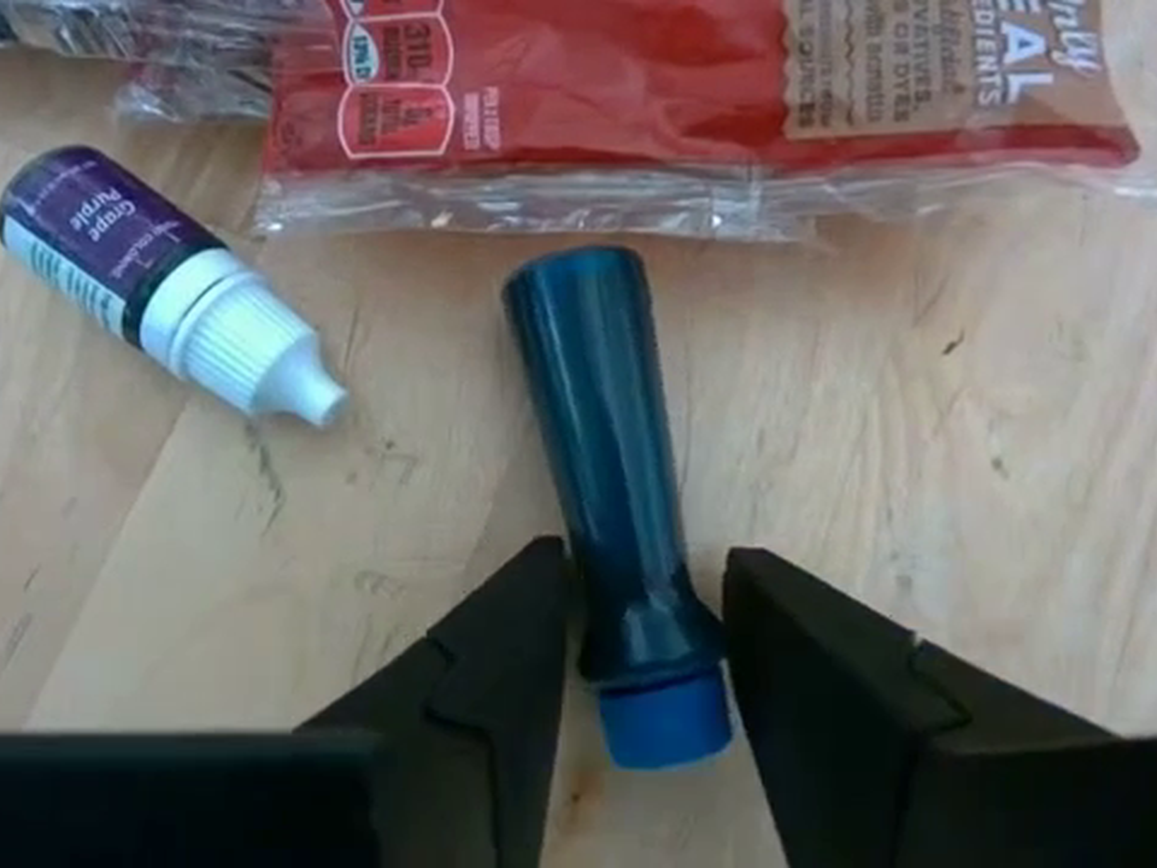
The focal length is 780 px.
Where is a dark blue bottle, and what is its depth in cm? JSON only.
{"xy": [606, 435], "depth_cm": 9.1}
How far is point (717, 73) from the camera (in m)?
0.090
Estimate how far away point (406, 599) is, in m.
0.099
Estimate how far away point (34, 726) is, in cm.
9.4
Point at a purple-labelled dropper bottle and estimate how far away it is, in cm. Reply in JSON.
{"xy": [153, 276], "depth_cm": 9.1}
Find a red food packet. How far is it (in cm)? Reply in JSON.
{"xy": [683, 97], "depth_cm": 8.9}
